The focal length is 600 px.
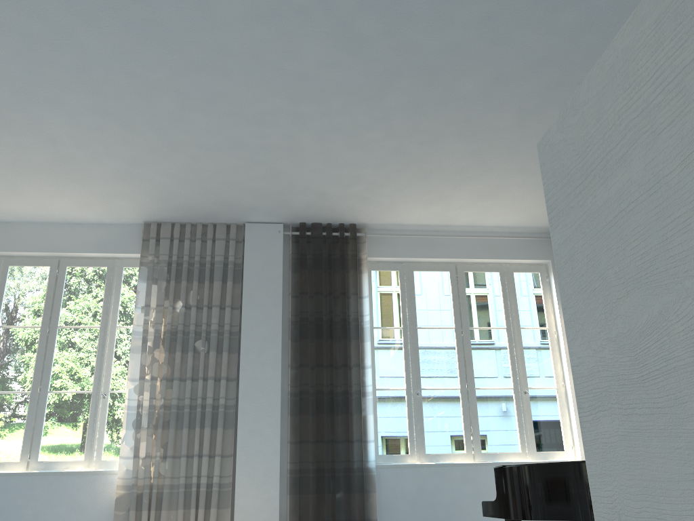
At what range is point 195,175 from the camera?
5.08 m

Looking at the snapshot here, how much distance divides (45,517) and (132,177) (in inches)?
115

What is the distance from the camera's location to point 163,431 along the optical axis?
5.27m

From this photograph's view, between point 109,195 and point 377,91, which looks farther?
point 109,195

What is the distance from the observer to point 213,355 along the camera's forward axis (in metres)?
5.48

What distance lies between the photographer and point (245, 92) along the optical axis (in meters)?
4.05

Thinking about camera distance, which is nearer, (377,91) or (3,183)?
(377,91)

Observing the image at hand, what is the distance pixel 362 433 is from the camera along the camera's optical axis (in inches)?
211

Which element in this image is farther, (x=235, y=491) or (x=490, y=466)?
(x=490, y=466)

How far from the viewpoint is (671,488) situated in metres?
0.38

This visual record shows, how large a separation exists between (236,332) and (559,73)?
3.51 m

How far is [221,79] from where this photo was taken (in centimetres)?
391

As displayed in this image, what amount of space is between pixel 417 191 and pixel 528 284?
1741 mm

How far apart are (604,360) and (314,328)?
523cm

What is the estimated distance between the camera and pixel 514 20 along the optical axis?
3.49m

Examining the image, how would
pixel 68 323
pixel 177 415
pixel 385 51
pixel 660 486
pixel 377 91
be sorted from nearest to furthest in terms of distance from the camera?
pixel 660 486 < pixel 385 51 < pixel 377 91 < pixel 177 415 < pixel 68 323

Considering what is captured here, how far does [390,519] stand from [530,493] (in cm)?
220

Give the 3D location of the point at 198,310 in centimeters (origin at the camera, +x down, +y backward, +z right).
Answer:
(40, -569, -140)

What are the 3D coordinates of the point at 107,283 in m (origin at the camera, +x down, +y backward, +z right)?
(0.15, -5.83, -2.32)

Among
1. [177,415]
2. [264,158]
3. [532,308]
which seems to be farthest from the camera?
[532,308]

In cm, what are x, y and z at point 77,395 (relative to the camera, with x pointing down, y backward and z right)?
(115, -544, -244)

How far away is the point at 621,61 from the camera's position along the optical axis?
1.46 ft

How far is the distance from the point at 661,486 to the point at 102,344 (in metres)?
5.81
